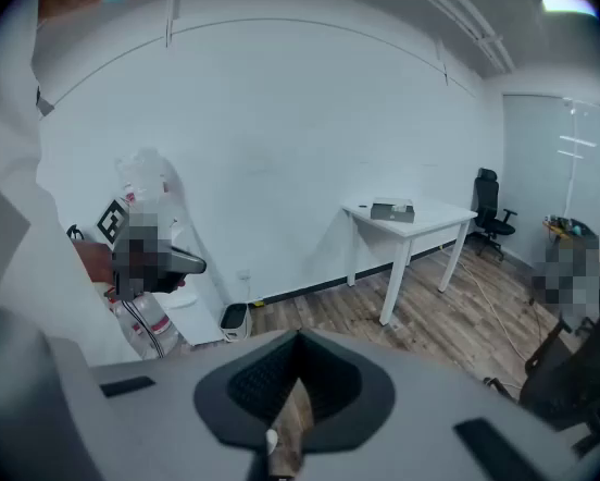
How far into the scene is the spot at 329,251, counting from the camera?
130.1 cm.
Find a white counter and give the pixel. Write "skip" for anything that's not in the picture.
435,217
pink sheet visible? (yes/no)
No
